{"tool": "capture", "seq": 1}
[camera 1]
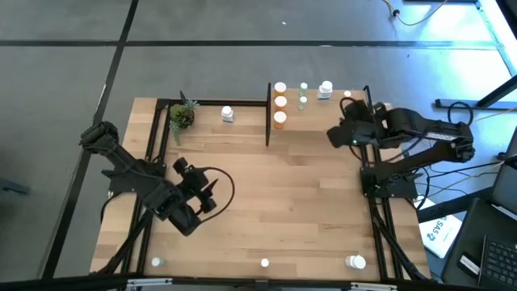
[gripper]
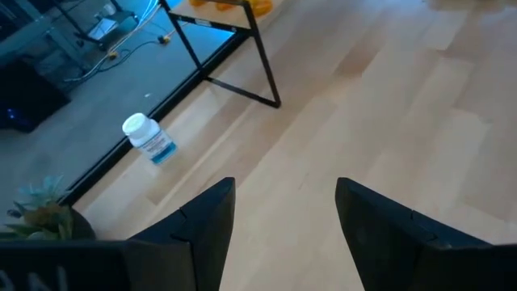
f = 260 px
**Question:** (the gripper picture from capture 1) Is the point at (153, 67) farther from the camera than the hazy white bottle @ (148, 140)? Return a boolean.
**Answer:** true

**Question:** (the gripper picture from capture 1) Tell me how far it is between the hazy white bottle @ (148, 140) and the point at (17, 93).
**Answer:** 8.7 ft

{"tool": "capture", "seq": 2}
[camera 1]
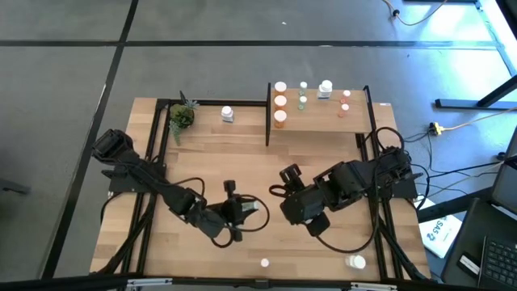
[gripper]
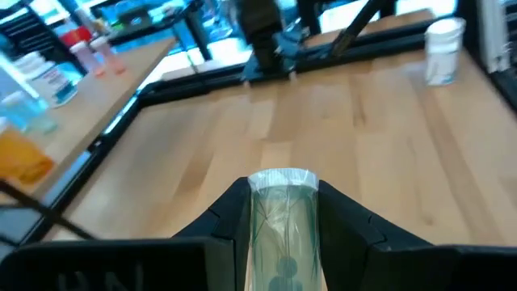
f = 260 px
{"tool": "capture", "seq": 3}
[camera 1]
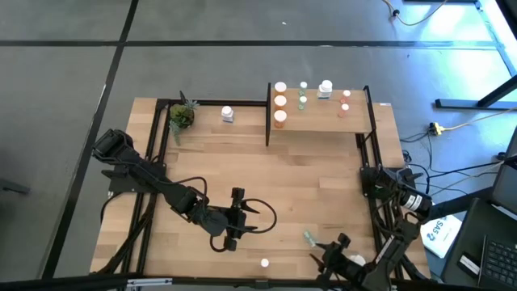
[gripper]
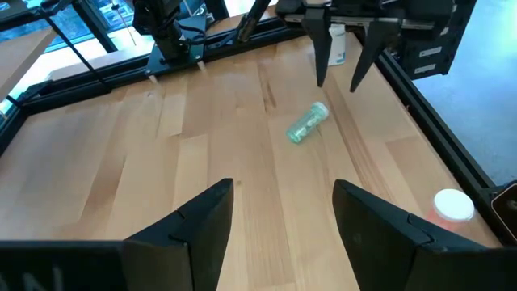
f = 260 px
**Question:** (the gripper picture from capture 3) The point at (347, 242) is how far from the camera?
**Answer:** 0.3 ft

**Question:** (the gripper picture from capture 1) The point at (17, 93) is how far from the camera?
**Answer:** 7.3 ft

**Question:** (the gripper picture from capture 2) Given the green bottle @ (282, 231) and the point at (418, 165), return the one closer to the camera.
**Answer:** the green bottle @ (282, 231)

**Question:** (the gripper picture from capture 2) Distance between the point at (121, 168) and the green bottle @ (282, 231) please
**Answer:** 1.7 ft

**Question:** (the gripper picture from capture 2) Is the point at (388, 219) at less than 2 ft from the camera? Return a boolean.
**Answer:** true

